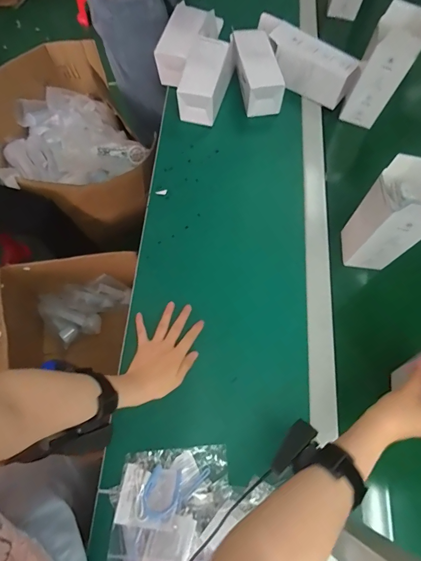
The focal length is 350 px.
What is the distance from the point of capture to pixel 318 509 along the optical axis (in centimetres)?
32.4

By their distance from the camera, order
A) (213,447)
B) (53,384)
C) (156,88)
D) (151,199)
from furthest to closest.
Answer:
1. (156,88)
2. (151,199)
3. (213,447)
4. (53,384)

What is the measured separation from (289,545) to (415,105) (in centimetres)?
113.2

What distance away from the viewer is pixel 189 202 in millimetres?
663

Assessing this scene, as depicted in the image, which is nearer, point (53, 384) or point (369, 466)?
point (53, 384)

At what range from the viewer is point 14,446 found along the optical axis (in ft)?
1.01

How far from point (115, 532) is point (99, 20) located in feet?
3.73

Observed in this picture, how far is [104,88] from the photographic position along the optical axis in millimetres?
1179

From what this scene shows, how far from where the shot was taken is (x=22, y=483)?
17.16 inches

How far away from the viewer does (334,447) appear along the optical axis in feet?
1.27

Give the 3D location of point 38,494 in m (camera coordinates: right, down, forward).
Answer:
(-0.217, 0.271, 0.441)

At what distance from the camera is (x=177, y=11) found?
0.77 metres

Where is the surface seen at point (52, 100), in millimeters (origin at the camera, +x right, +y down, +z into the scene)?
(-549, -625, 1214)

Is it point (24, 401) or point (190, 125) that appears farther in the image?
point (190, 125)

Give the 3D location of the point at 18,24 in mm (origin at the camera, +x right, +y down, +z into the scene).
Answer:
(-1098, -1463, 1997)

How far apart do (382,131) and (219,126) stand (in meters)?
0.61

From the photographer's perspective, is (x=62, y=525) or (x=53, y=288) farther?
(x=53, y=288)

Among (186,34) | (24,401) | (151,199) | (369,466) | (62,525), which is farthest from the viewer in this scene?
(186,34)

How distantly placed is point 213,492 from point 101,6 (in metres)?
1.12

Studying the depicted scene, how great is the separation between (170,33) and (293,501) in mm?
862

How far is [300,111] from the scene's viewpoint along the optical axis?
29.60 inches

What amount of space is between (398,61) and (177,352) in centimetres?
64.2

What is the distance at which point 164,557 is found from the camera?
429mm
